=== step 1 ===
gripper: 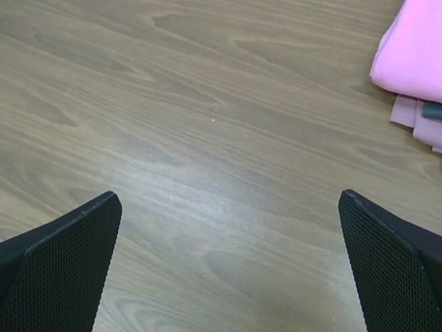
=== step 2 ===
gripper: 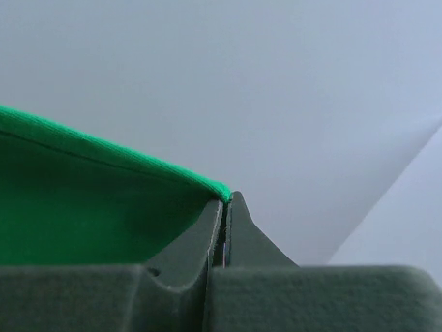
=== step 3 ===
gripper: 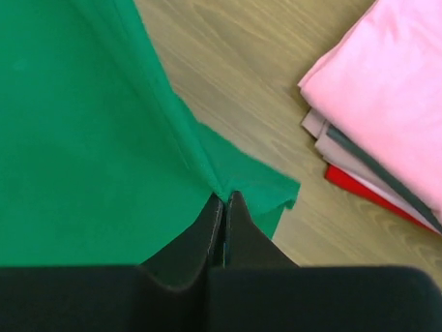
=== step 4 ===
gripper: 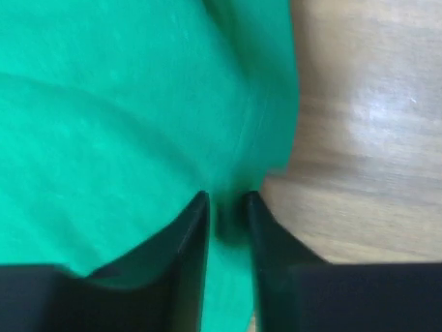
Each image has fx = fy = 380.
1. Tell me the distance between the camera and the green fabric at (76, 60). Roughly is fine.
Close to 16 centimetres.
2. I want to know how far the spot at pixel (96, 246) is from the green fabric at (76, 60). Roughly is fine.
About 10 centimetres, straight-line.
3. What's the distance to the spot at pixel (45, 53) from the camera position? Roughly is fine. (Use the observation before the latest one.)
I'd say 37 centimetres.
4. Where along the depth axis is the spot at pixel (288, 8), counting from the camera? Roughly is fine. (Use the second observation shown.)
I'd say 67 centimetres.
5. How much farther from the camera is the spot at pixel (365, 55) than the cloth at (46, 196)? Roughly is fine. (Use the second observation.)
By about 54 centimetres.
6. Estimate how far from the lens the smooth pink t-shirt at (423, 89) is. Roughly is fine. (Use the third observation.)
Estimated at 37 centimetres.
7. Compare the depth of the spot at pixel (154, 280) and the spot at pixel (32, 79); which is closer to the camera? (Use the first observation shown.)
The spot at pixel (154, 280), I think.
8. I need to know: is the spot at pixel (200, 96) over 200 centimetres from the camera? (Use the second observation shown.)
No
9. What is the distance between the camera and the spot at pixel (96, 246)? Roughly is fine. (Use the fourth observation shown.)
The camera is 21 centimetres from the spot at pixel (96, 246).
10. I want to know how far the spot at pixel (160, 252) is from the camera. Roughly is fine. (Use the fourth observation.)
9 centimetres.
